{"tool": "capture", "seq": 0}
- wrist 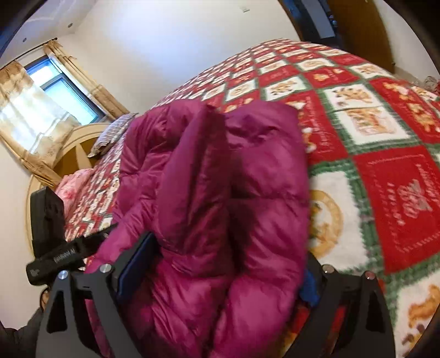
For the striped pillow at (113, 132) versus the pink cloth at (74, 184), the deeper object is the striped pillow.
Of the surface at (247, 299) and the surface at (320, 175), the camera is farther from the surface at (320, 175).
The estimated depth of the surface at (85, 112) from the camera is 154.3 cm.
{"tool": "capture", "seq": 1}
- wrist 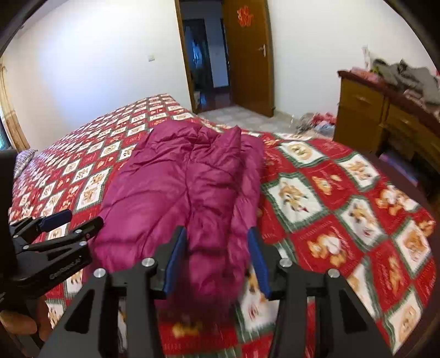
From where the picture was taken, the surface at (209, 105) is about 282.5 cm away.
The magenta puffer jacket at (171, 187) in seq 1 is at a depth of 15.8 cm.
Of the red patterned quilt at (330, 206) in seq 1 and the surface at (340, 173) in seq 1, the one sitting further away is the surface at (340, 173) in seq 1.
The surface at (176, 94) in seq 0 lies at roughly 92.8 cm from the camera.
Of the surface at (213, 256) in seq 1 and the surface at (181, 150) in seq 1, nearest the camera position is the surface at (213, 256) in seq 1.
